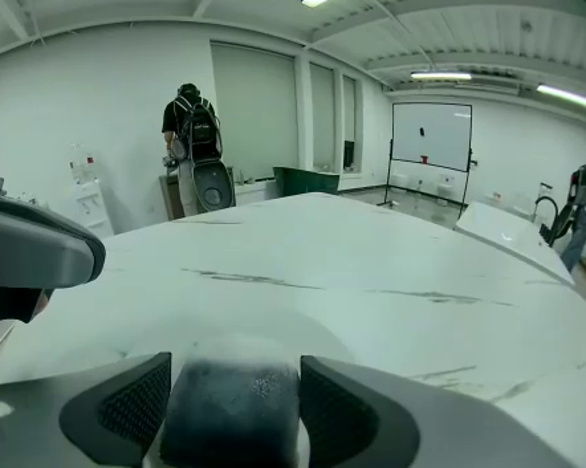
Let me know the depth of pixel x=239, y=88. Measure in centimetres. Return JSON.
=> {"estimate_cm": 262.0}
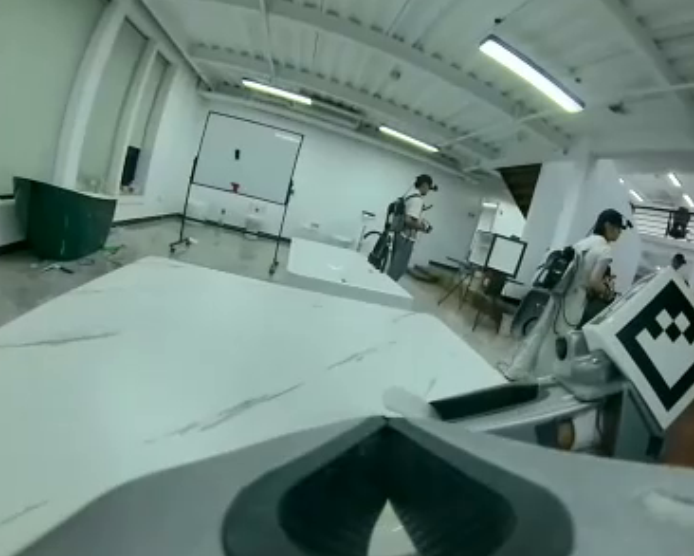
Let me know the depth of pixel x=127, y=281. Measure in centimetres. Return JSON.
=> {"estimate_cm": 44.4}
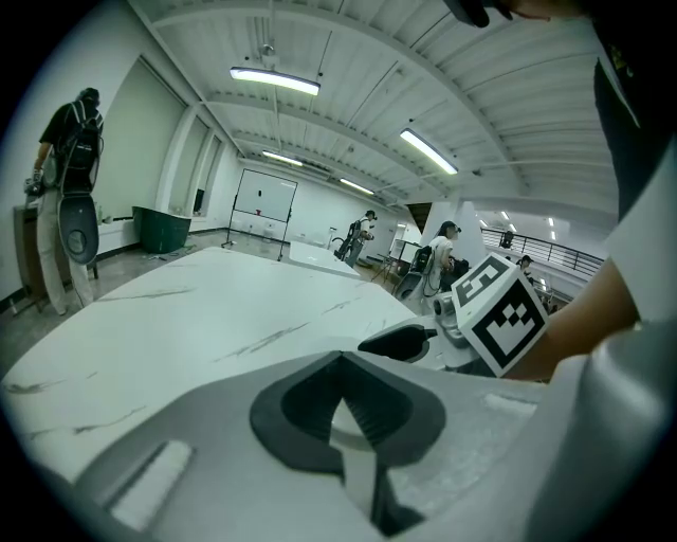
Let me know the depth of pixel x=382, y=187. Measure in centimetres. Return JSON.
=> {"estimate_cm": 435.2}
